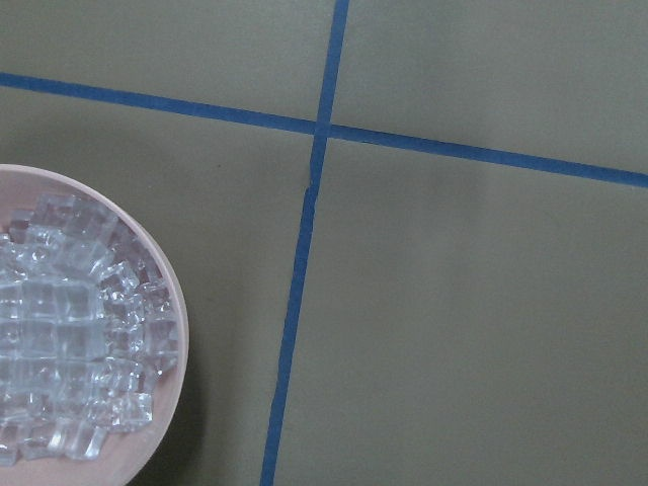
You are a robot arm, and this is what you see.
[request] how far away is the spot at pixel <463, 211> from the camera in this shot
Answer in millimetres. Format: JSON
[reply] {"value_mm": 355}
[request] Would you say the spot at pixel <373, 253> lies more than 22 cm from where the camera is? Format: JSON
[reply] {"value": true}
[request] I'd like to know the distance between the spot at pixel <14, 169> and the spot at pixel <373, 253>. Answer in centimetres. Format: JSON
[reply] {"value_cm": 23.3}
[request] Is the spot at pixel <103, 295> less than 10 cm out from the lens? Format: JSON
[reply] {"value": false}
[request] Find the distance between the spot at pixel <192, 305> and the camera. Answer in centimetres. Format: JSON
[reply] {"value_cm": 35.2}
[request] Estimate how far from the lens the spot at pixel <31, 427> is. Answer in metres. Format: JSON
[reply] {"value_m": 0.296}
